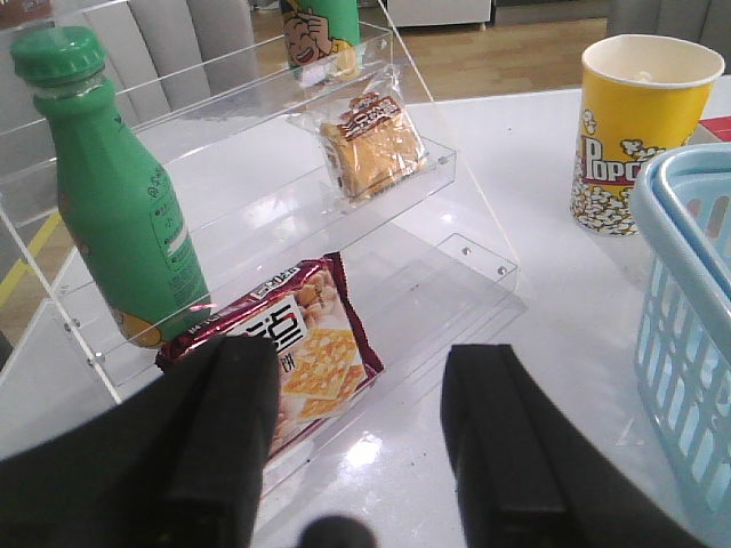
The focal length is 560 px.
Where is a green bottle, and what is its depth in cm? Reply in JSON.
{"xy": [118, 202], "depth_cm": 32.1}
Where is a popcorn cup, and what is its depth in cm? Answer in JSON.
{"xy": [645, 86], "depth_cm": 48.2}
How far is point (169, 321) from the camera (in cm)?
37.5
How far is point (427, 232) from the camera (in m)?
0.634
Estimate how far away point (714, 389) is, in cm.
32.1
